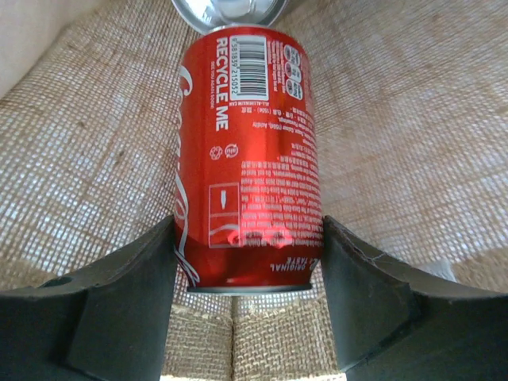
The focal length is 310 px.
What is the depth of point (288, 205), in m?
0.117
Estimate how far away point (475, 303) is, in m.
0.044
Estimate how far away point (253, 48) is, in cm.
12.6
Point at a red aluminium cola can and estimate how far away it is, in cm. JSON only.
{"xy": [246, 159], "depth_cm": 11.8}
